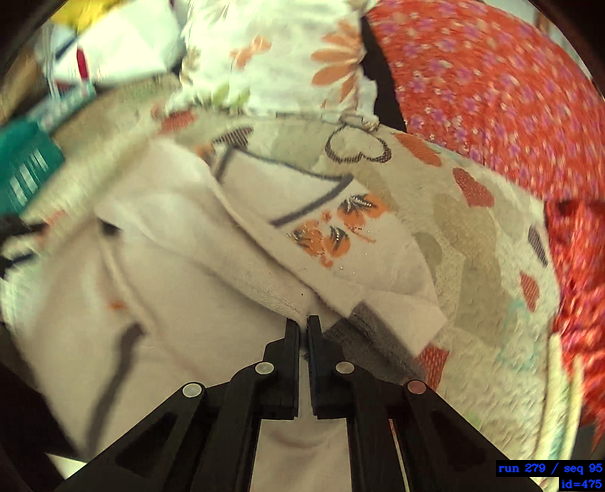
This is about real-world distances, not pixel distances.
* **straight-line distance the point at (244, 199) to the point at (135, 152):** 27.3 cm.
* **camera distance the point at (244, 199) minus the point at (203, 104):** -11.8 cm.
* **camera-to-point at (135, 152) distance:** 31.0 cm.
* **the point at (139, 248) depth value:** 20.6 cm.
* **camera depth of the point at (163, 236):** 20.6 cm.
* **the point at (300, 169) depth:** 27.8 cm.
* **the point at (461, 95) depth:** 27.5 cm.
